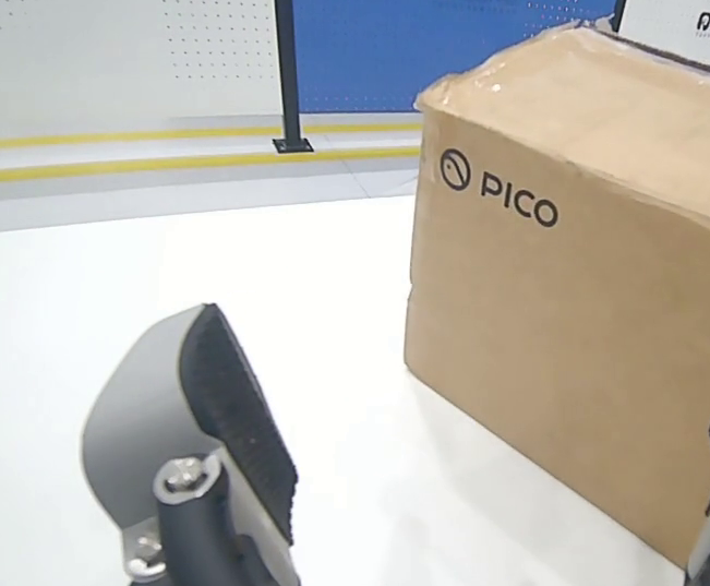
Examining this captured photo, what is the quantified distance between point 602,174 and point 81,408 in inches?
11.42

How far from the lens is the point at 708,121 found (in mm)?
194

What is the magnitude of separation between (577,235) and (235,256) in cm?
29.6

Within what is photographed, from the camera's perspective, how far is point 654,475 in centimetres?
20.8

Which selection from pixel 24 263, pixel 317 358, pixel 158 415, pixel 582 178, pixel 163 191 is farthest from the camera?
pixel 163 191

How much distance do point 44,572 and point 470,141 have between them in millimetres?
254

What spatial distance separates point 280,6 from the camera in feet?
6.488

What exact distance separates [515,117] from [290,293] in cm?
22.9

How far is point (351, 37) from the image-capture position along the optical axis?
6.877 feet

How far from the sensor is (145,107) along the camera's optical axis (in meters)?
2.071

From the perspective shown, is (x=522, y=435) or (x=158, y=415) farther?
(x=522, y=435)

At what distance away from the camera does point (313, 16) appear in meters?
2.030

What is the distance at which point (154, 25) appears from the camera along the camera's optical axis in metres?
1.931

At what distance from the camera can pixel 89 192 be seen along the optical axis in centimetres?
192.9

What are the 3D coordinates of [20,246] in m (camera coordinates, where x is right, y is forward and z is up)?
(-0.243, 0.441, 0.034)

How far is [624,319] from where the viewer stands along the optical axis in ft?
0.637

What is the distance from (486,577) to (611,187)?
175 millimetres

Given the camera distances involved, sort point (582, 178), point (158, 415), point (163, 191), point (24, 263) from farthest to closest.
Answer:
point (163, 191) > point (24, 263) > point (582, 178) > point (158, 415)

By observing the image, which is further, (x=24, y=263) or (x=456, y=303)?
(x=24, y=263)

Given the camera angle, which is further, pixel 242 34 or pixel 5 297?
pixel 242 34

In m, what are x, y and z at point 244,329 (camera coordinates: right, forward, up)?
(-0.070, 0.363, -0.024)

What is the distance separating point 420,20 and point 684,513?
2.248 m

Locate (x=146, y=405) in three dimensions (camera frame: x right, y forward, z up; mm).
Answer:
(-31, 87, -17)
